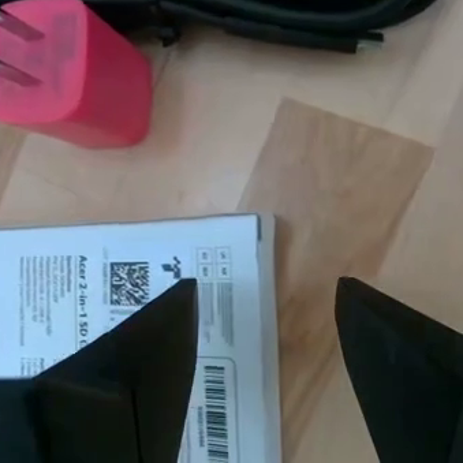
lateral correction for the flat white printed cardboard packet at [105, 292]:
4.7 cm left
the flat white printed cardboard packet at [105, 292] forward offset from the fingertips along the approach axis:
1.9 cm
